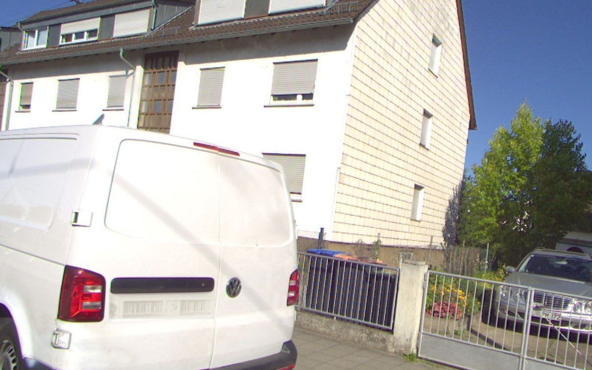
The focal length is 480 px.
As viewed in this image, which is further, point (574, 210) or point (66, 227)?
point (574, 210)

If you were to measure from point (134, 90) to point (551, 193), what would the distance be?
1625cm

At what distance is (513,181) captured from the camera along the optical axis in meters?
17.5

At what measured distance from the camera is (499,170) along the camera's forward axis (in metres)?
17.9

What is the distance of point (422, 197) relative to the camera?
18.7 metres

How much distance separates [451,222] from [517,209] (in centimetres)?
514

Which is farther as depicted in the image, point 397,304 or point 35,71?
point 35,71

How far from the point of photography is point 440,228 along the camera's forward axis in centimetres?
2054

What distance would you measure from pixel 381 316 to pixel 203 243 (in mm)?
3636

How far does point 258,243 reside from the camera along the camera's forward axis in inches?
136

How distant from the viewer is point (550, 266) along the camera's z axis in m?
9.72

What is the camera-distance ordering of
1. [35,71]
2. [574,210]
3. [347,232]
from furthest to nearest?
[35,71], [574,210], [347,232]

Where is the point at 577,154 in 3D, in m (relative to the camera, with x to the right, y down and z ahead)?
(10.28, -1.08, 16.98)

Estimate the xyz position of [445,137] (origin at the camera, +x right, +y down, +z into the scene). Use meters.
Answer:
(6.36, -1.93, 20.20)

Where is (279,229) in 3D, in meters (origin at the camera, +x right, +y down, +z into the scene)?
(-0.12, 0.32, 3.66)

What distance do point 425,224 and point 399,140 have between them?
424cm

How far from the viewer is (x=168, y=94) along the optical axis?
18.5m

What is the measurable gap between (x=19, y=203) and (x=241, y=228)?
1468 mm

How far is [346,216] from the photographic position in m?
14.0

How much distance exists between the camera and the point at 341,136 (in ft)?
44.9

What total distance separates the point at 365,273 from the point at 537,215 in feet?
40.2

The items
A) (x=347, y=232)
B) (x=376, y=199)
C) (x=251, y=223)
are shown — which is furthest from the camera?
(x=376, y=199)

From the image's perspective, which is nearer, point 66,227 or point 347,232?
point 66,227
